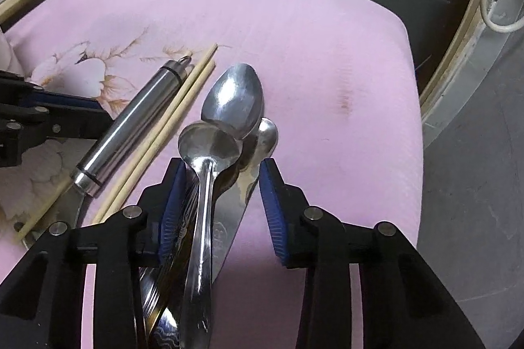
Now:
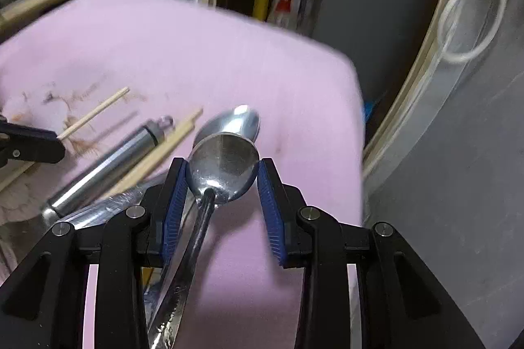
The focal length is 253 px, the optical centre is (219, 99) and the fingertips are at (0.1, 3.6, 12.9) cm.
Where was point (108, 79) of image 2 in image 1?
[149, 34]
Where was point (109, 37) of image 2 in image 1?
out of view
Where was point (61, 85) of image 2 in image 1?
[96, 44]
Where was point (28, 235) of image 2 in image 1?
[57, 208]
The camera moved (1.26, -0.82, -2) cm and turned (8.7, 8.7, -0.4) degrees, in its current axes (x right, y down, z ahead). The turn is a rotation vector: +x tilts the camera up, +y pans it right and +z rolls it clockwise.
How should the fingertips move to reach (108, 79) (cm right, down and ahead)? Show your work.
Match in image 1: (149, 34)
Lens distortion: small
Without the rotation = (149, 34) rotated by (-8.7, -8.7, 0.4) degrees = (108, 71)
Disparity in y = 71 − 79 = -8 px, too small to triangulate
Depth ≈ 23.1 cm
Right of the camera ≈ -10.9 cm
Down from the camera ≈ -2.0 cm
Offset = (right, down, depth) − fingertips = (-10.9, -2.0, 23.1) − (0.1, 3.6, 12.9) = (-11.0, -5.6, 10.2) cm
Would closing now pinch that exact spot? no
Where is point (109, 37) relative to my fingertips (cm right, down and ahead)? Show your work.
Match in image 1: out of view, so can't triangulate
Depth ≈ 29.2 cm
Right of the camera ≈ -13.9 cm
Down from the camera ≈ -8.0 cm
Offset = (right, down, depth) − fingertips = (-13.9, -8.0, 29.2) − (0.1, 3.6, 12.9) = (-14.0, -11.6, 16.3) cm
Would closing now pinch that exact spot? no
